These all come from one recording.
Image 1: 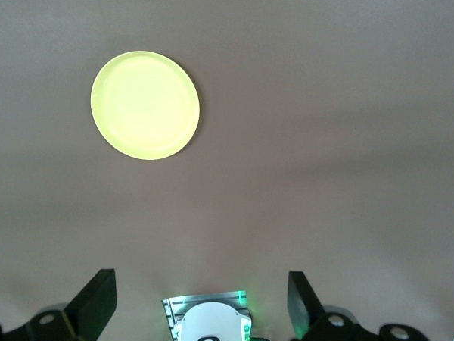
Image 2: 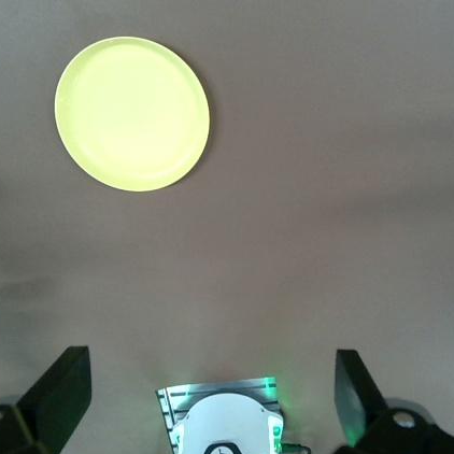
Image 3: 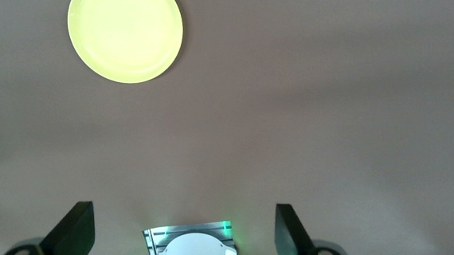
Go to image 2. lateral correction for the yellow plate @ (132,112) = left
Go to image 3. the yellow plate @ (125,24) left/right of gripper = left
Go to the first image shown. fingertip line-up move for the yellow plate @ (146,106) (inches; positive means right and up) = -4.8, 5.2
